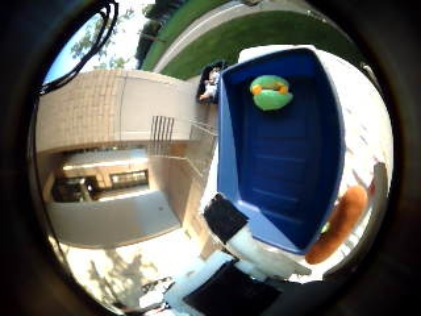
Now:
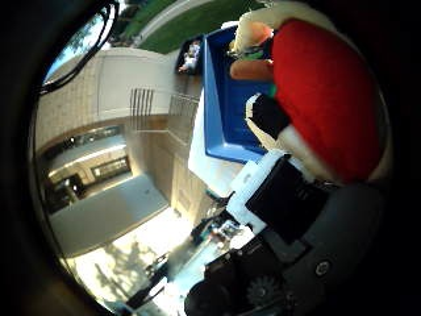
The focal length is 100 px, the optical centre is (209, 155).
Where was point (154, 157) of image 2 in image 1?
[172, 177]
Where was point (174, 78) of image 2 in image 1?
[194, 106]
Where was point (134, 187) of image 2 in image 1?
[149, 201]
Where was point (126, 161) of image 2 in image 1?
[146, 175]
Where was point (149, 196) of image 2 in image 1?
[162, 213]
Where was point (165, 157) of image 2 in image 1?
[182, 179]
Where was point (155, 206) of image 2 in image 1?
[167, 224]
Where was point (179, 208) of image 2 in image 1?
[190, 231]
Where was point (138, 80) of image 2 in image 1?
[159, 106]
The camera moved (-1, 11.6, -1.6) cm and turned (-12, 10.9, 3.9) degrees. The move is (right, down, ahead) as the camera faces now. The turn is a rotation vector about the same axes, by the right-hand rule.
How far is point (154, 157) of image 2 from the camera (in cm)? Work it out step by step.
Same point in image 1: (172, 177)
Lens distortion: too large to triangulate
Depth ≈ 277.7 cm
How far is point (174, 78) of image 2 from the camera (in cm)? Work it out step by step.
Same point in image 1: (194, 106)
Lens distortion: too large to triangulate
Depth ≈ 112.4 cm
